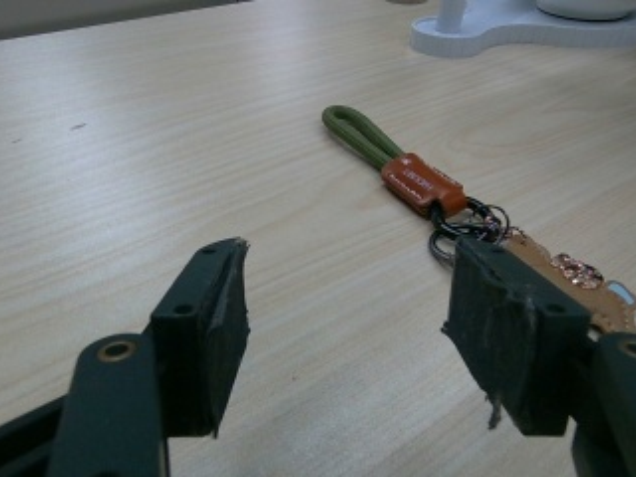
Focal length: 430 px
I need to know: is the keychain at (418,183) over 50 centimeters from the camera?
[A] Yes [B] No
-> B
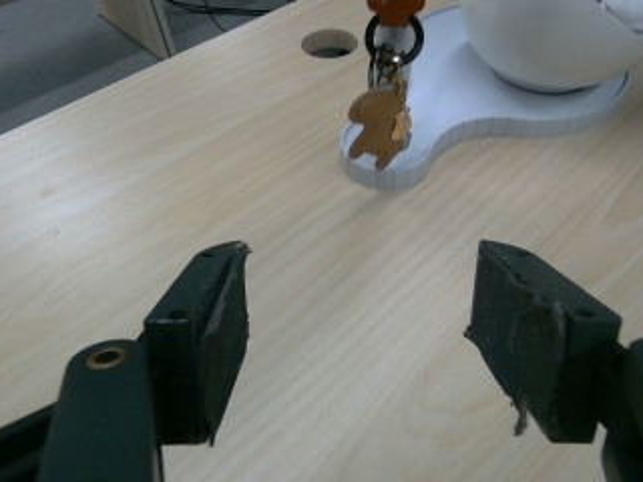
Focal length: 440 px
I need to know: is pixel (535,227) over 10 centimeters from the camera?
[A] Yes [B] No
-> A
